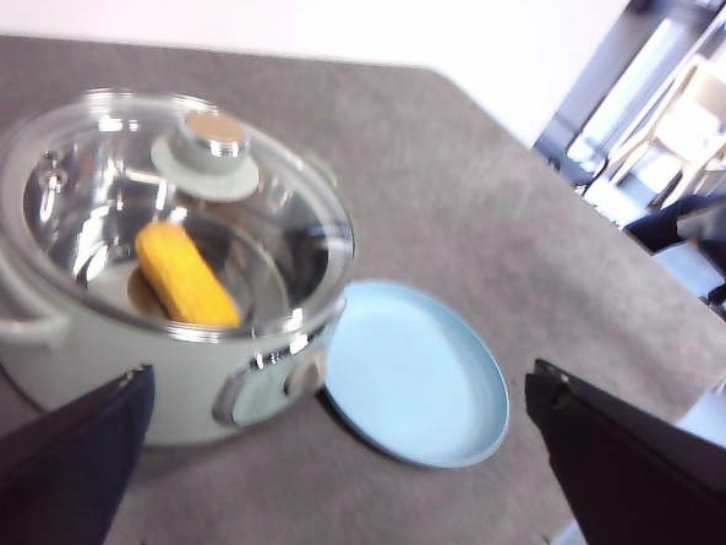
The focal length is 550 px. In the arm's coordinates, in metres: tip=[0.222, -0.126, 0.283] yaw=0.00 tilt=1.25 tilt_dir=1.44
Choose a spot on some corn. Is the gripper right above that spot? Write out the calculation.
Corn: pixel (189, 276)
Going straight down, the gripper lands: below the picture
Error right in the picture ≈ -0.047 m
Error up in the picture ≈ 0.224 m
Picture right, in the arm's axes = (cos(yaw), sin(yaw)) = (cos(0.00), sin(0.00)) = (1.000, 0.000)
Picture up, in the arm's axes = (-sin(yaw), cos(yaw)) = (0.000, 1.000)
Move = error right × picture right + error up × picture up = -0.047 × (1.000, 0.000) + 0.224 × (0.000, 1.000) = (-0.047, 0.224) m
New position = tip + move = (0.222, -0.126) + (-0.047, 0.224) = (0.175, 0.098) m
Length of the move = √((-0.047)² + 0.224²) = 0.229 m
Lined up (within 0.02 m)? 0.229 ≥ 0.02, so no
